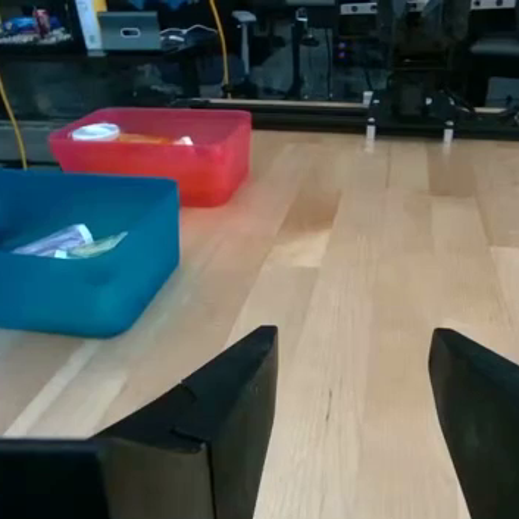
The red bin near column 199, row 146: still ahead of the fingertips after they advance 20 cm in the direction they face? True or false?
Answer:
true
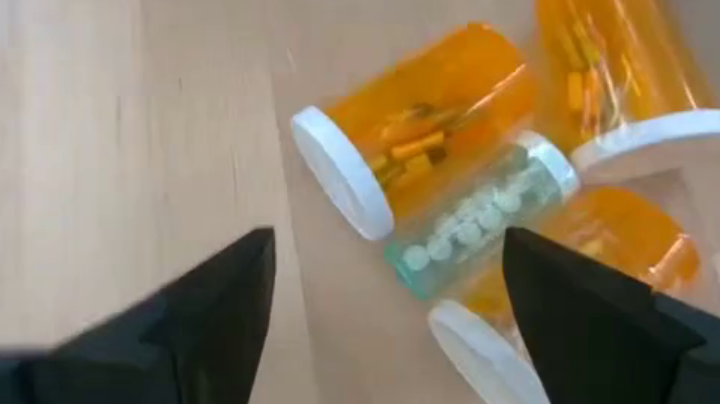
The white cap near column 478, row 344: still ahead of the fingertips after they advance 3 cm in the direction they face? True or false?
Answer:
false
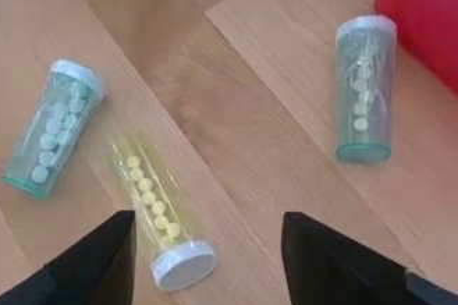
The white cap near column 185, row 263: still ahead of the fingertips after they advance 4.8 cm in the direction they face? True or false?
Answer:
true
